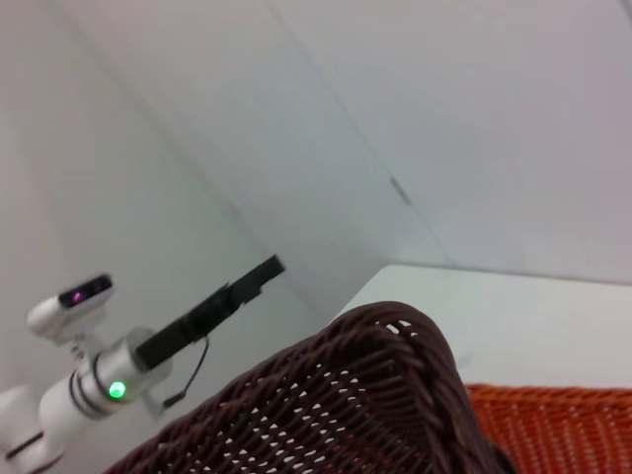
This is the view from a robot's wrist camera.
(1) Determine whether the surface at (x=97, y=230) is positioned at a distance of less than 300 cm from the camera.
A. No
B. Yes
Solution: B
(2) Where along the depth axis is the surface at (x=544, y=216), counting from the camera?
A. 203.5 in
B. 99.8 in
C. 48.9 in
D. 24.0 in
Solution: D
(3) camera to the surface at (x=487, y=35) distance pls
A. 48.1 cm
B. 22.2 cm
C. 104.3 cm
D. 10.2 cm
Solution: A
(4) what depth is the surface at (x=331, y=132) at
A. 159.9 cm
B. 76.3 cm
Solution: B
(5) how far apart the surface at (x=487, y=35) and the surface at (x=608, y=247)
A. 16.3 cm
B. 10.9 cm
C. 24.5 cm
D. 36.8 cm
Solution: C
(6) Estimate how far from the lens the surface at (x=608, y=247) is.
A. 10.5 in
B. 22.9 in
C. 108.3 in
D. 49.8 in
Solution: B
